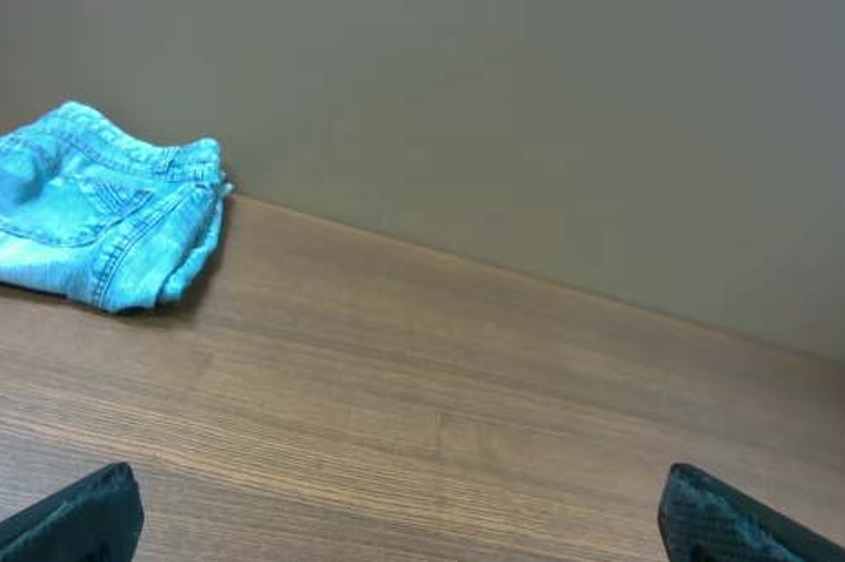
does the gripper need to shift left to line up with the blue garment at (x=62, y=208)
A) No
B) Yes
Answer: B)
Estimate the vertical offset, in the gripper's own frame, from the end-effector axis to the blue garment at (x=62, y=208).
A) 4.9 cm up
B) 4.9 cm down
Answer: B)
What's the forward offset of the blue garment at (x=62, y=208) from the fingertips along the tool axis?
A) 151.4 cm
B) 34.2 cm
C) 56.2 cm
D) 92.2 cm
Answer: B)
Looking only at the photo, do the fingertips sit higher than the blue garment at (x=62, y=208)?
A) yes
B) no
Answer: B)
